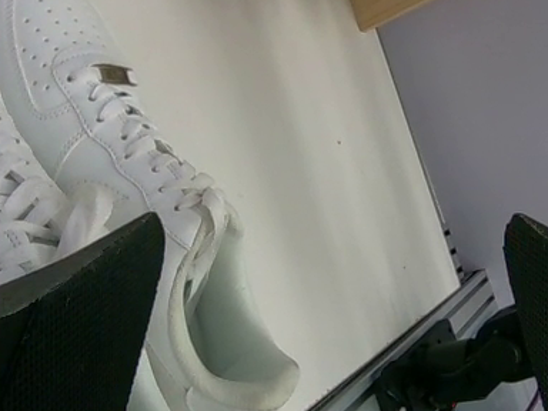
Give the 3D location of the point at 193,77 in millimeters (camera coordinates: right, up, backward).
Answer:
(-66, 106, -468)

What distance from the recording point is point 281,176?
0.526m

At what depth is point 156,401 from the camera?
0.258 metres

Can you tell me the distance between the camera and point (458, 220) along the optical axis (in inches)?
34.50

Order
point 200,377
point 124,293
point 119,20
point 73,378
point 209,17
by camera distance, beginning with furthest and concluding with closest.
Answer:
point 209,17 > point 119,20 > point 200,377 > point 124,293 > point 73,378

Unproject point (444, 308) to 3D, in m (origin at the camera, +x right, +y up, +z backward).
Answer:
(0.220, -0.134, -0.715)

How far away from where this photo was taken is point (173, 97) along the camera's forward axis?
443 millimetres

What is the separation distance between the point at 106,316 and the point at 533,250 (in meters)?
0.094

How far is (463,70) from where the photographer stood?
832 millimetres

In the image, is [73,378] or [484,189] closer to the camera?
[73,378]

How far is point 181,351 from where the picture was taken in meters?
0.272

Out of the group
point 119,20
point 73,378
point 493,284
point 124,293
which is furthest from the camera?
point 493,284

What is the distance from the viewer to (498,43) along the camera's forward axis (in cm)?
79.6

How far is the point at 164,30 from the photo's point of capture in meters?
0.458

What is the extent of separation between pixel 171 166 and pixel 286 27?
1.226ft

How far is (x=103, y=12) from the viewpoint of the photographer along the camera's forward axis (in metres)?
0.413

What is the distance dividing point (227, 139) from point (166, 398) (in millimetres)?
252

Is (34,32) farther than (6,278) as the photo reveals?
Yes

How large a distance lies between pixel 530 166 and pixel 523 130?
0.055 meters

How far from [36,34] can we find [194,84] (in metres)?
0.175

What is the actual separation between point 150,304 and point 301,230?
1.259 ft

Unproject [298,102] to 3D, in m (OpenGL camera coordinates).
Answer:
(0.027, 0.110, -0.588)

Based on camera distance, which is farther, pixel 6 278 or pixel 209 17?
pixel 209 17
